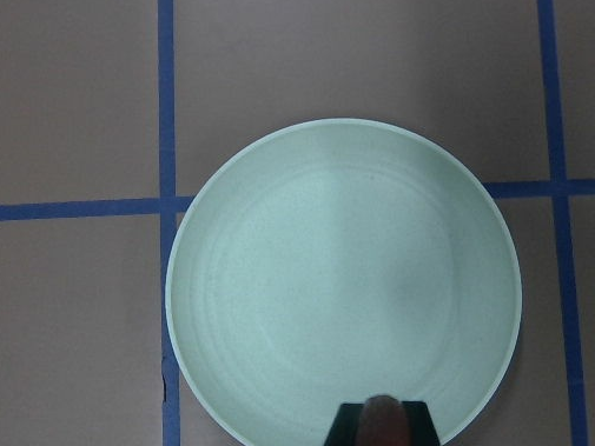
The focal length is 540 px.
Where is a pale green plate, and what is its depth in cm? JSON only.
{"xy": [345, 271], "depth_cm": 33.0}
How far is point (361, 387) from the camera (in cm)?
32.4
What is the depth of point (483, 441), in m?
0.324
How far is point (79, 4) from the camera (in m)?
0.347
